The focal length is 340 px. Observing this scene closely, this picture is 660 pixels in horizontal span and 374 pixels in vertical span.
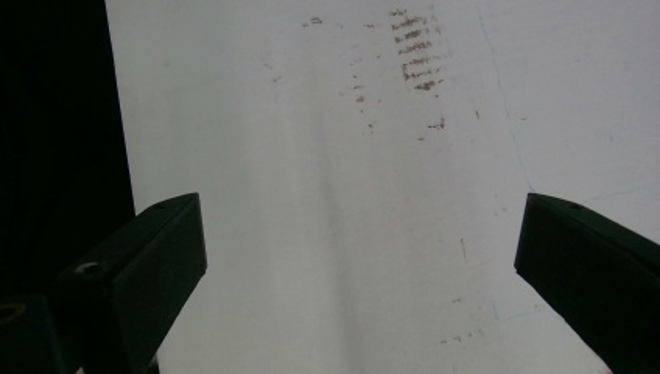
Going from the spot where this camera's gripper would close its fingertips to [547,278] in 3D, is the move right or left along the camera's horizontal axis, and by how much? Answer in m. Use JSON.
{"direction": "right", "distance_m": 0.047}

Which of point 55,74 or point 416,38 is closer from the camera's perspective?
point 416,38

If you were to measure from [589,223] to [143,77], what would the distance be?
0.292 meters

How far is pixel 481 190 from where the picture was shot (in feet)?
0.868

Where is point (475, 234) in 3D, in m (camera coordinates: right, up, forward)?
(0.113, -0.037, 0.260)

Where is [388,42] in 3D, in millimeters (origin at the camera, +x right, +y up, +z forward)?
(48, 117, 275)

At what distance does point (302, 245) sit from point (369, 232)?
0.051m

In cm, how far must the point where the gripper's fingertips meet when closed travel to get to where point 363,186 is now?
15.0

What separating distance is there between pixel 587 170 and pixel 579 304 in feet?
0.814

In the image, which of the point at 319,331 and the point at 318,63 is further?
the point at 318,63

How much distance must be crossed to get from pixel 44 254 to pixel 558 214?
411 millimetres

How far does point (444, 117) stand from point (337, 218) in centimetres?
11.8

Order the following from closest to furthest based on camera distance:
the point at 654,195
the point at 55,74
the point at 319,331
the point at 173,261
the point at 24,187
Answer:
the point at 173,261
the point at 319,331
the point at 654,195
the point at 24,187
the point at 55,74

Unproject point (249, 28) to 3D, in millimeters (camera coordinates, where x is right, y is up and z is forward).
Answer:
(-64, 127, 271)

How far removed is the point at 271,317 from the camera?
0.812 ft

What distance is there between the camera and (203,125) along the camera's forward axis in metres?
0.261

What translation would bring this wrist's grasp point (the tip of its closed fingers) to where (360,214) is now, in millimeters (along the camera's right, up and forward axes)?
(15, -15, 146)

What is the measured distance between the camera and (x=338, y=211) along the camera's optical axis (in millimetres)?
258

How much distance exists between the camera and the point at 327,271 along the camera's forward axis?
9.96 inches

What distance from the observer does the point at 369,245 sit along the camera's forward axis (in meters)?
0.256

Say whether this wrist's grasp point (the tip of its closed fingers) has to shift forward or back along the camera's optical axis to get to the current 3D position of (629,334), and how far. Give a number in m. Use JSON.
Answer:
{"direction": "back", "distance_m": 0.047}

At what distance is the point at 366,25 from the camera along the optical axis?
10.87 inches

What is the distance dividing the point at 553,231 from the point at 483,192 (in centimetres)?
19.2

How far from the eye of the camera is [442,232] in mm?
259

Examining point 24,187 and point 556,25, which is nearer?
point 556,25

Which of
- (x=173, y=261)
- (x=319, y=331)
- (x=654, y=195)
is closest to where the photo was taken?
(x=173, y=261)

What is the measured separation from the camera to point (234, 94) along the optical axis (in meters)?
0.265
